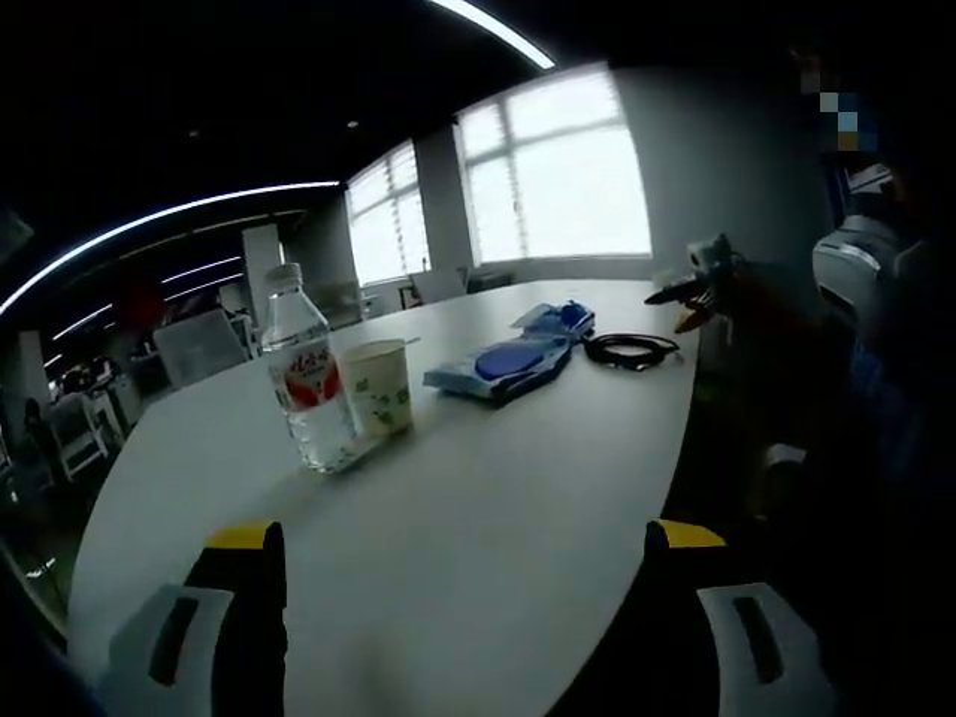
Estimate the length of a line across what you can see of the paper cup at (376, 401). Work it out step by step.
Actual size ≈ 9.4 cm
Edge pixels: (371, 342), (380, 435)
Size in the image = √((380 - 371)² + (435 - 342)²) = 93 px
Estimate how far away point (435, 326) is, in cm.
85.5
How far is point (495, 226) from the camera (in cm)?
286.6
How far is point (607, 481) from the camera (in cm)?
20.0
